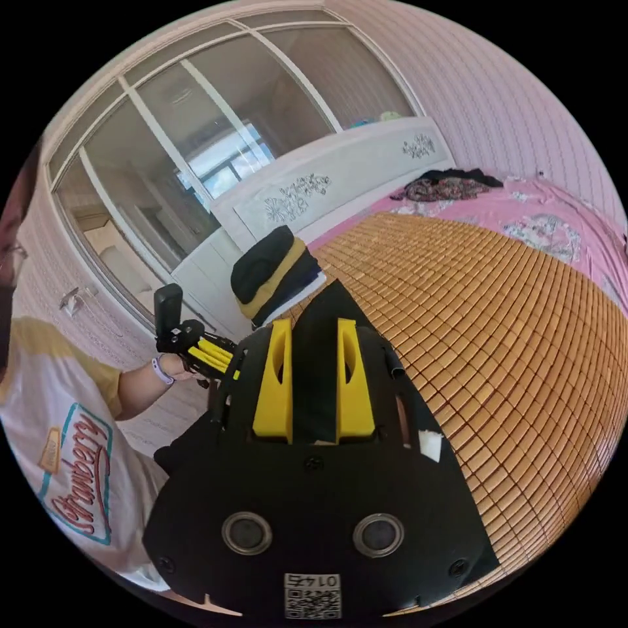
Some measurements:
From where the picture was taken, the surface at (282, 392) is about 7.0 cm away.
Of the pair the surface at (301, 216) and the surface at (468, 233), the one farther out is the surface at (301, 216).
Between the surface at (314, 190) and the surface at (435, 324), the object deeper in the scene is the surface at (314, 190).
